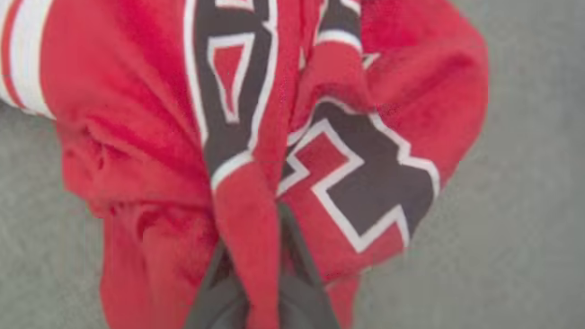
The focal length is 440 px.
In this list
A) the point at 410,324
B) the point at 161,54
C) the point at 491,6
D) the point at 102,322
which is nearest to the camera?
the point at 161,54

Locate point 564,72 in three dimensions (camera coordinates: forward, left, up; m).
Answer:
(0.255, -0.158, 0.053)

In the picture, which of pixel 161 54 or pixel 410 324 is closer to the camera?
pixel 161 54

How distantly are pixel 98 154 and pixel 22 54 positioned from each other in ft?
0.107

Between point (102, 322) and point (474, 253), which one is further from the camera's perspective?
point (474, 253)

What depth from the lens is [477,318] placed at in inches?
7.44

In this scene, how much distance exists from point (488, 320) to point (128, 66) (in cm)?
17.7

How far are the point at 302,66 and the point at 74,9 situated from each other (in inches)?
2.36

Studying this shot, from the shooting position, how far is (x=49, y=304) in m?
0.141

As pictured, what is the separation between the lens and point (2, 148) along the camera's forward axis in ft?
0.507

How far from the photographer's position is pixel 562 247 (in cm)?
21.5

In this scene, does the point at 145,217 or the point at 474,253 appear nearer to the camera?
the point at 145,217

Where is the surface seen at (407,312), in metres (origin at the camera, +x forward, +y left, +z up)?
(0.180, -0.048, -0.062)

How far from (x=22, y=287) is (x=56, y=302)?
12 millimetres

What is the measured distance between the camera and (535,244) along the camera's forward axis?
0.210m

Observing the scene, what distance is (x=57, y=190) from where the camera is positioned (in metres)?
0.155

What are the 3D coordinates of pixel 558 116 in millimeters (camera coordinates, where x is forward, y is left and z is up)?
(242, -146, 26)

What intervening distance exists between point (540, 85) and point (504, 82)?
1.01 inches

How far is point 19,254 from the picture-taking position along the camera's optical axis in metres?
0.144

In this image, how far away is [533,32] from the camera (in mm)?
258

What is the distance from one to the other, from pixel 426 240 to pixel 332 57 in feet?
0.360

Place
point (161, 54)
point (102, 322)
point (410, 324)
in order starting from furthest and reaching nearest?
point (410, 324) > point (102, 322) > point (161, 54)

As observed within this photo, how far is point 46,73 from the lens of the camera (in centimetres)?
11.2
